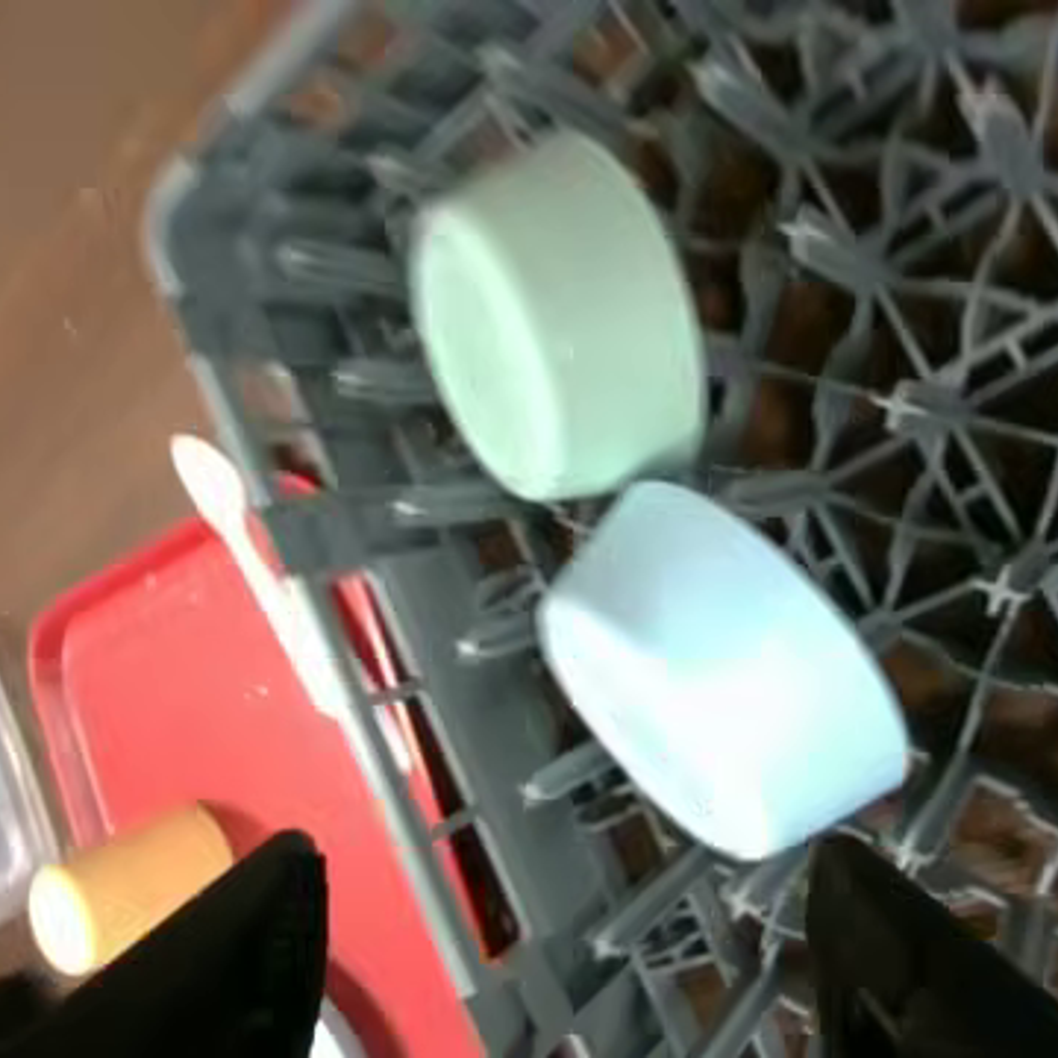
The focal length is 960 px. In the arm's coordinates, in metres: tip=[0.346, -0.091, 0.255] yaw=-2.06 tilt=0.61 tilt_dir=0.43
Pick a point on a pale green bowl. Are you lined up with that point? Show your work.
Pale green bowl: pixel (556, 312)
Going straight down, the gripper lands at: (942, 584)
Offset right in the picture: about -0.086 m
Offset up in the picture: about 0.081 m
Picture right, in the arm's axes = (cos(yaw), sin(yaw)) = (cos(-2.06), sin(-2.06)) = (-0.470, -0.883)
Picture up, in the arm's axes = (-sin(yaw), cos(yaw)) = (0.883, -0.470)
Move = offset right * picture right + offset up * picture up = -0.086 * (-0.470, -0.883) + 0.081 * (0.883, -0.470) = (0.112, 0.038) m
Goal = tip + move = (0.346, -0.091) + (0.112, 0.038) = (0.458, -0.053) m
Length of the move = sqrt(0.112^2 + 0.038^2) = 0.118 m
Lined up (within 0.02 m)? 0.118 >= 0.02, so no
